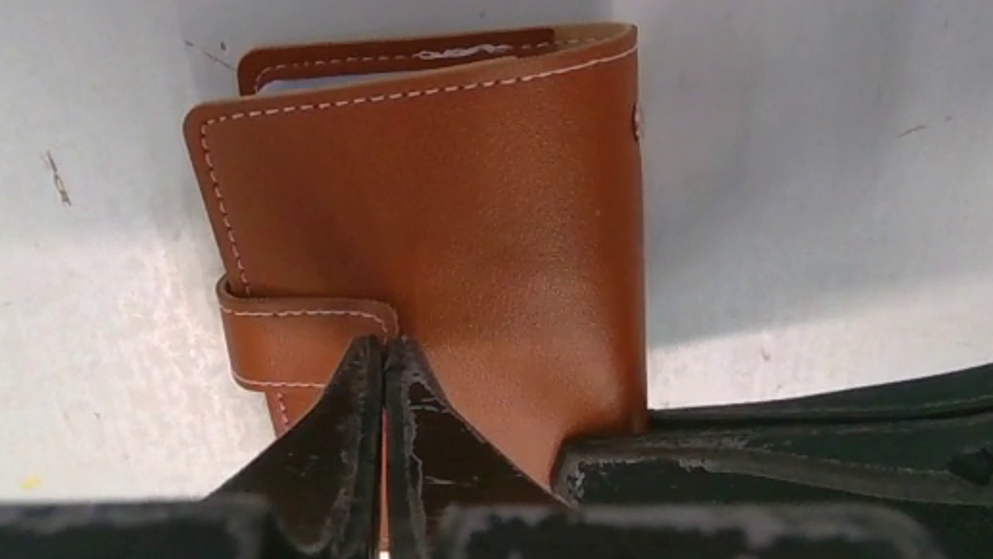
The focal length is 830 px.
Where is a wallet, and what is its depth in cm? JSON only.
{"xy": [421, 189], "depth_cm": 14.0}
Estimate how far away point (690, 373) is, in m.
0.196
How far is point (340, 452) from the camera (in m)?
0.092
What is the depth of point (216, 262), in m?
0.168
